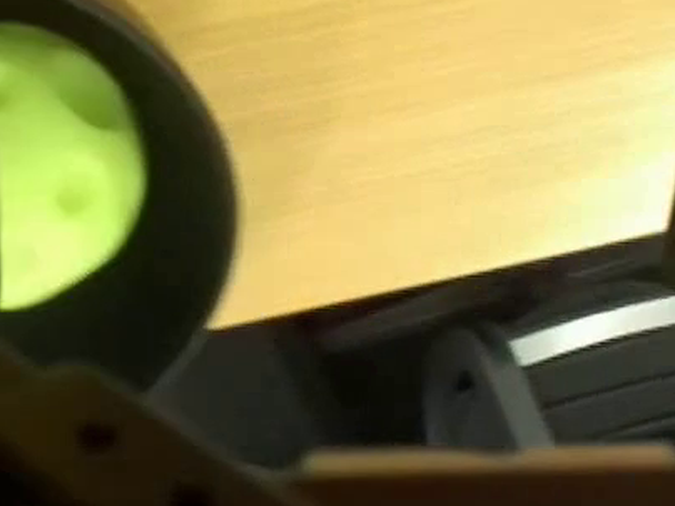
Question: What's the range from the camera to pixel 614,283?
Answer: 131.0 cm

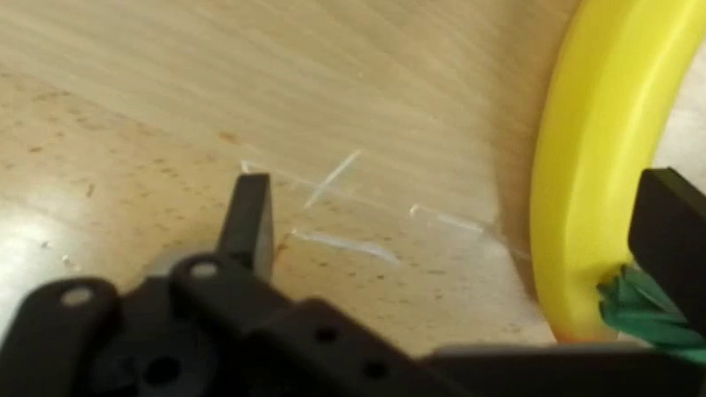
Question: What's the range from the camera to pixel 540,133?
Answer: 21.0 cm

